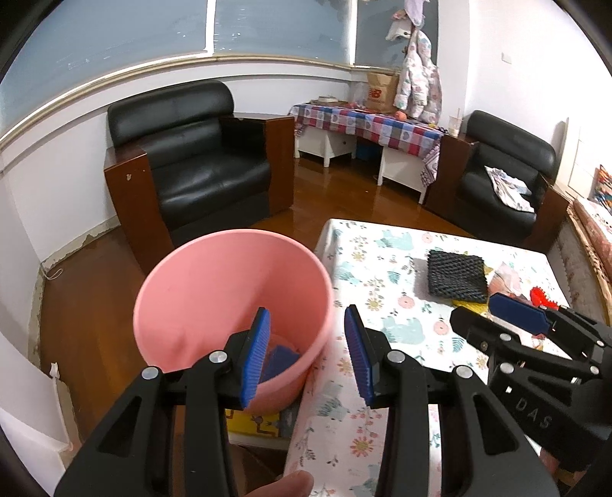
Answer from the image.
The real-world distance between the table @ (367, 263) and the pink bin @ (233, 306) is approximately 229mm.
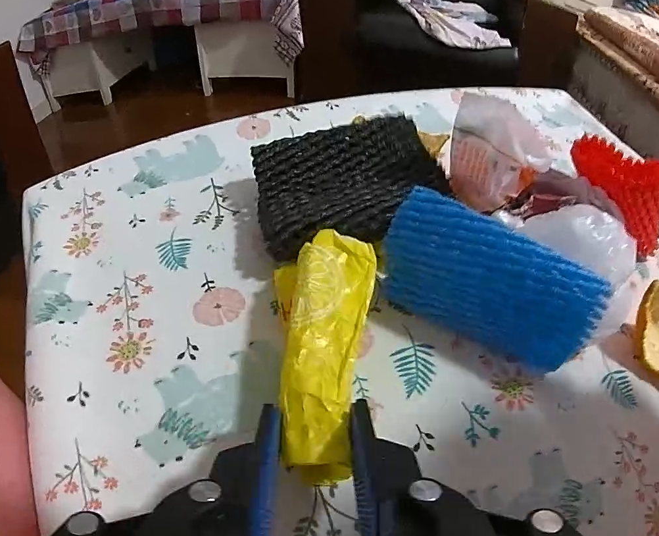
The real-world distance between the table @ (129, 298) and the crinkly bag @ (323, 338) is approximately 104mm.
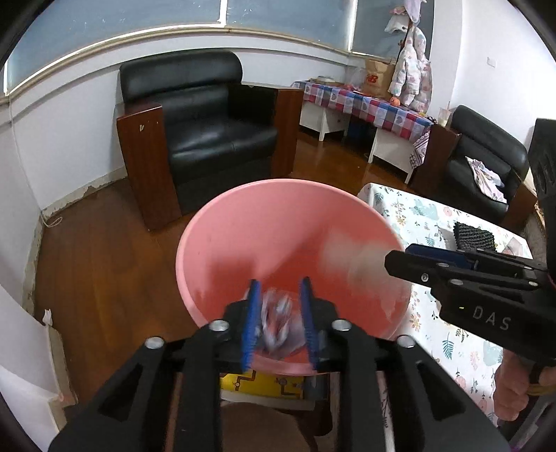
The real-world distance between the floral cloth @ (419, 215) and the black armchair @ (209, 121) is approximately 1136mm.
